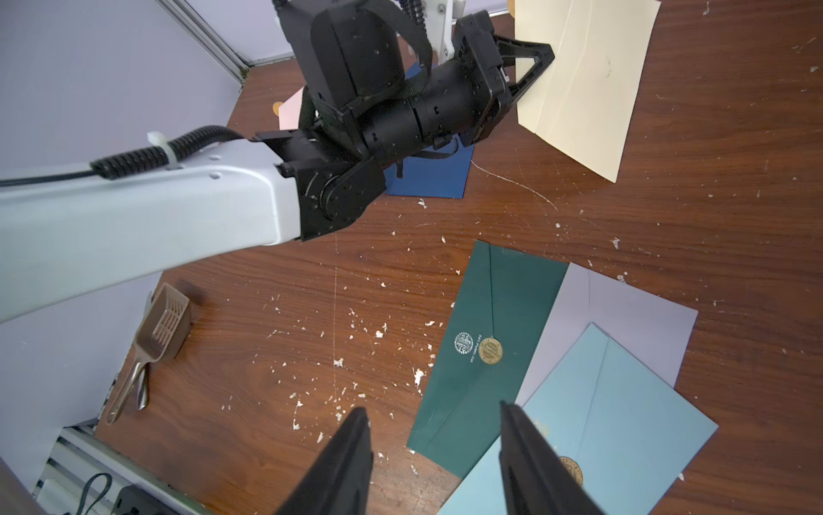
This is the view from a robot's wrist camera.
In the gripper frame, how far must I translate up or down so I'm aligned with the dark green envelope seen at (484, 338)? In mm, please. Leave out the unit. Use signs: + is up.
-133
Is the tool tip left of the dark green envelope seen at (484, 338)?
Yes.
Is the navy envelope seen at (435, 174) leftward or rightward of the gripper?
right
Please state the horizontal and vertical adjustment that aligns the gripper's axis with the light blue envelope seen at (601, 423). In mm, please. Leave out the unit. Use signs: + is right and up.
(160, -153)
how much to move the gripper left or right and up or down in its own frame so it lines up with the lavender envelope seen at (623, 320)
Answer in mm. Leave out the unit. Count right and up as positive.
(199, -93)
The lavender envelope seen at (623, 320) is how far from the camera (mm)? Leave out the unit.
287
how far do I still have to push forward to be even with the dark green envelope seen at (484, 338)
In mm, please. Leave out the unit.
190
